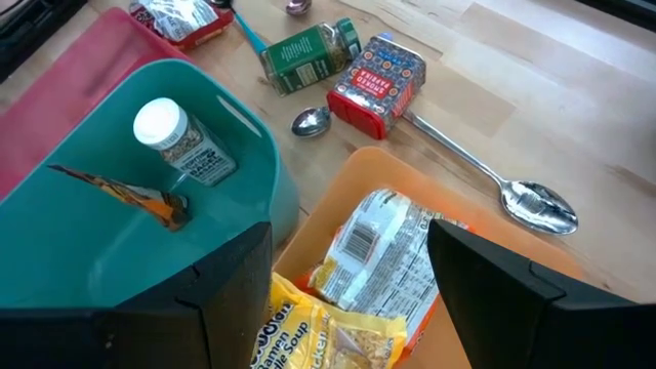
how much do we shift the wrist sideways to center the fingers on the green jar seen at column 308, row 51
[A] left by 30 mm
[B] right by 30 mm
[A] left by 30 mm
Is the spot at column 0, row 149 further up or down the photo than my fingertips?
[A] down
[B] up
[B] up
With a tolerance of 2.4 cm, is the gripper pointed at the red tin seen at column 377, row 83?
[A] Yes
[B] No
[B] No
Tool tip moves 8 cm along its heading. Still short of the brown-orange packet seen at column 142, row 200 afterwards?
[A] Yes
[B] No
[A] Yes
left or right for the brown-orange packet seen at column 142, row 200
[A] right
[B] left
[B] left
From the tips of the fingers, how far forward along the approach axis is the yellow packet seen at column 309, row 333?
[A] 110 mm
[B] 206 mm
[A] 110 mm
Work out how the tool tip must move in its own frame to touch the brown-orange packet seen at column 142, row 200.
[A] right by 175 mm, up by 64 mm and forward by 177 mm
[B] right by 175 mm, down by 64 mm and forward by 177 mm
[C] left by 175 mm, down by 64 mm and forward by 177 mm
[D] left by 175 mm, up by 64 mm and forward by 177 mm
[C] left by 175 mm, down by 64 mm and forward by 177 mm
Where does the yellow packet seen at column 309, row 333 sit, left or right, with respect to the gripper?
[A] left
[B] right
[A] left
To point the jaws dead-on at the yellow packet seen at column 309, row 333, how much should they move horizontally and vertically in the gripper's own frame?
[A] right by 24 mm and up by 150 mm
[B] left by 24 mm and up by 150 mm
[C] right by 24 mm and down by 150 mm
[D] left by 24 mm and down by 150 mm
[D] left by 24 mm and down by 150 mm
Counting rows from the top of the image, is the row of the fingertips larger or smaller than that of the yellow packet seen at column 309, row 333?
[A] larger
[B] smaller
[B] smaller
